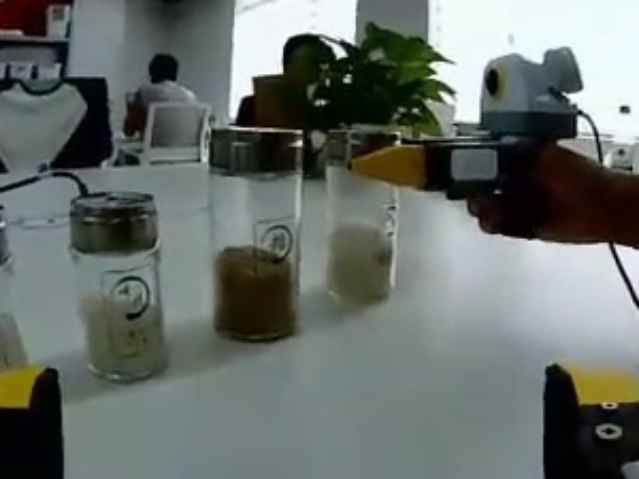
estimated width of the seasoning bottle @ (256, 162)	4.9 cm
